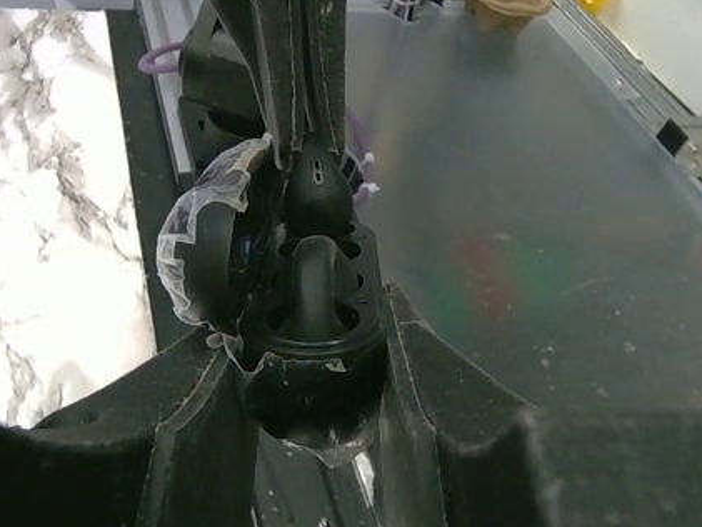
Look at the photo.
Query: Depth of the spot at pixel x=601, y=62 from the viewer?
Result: Approximately 787 millimetres.
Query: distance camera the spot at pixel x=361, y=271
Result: Close to 131 millimetres.
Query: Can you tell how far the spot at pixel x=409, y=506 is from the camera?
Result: Roughly 68 millimetres from the viewpoint.
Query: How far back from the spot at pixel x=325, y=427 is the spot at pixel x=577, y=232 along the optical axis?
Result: Something like 459 millimetres.
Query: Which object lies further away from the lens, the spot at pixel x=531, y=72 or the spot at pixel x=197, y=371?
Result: The spot at pixel x=531, y=72, by depth.
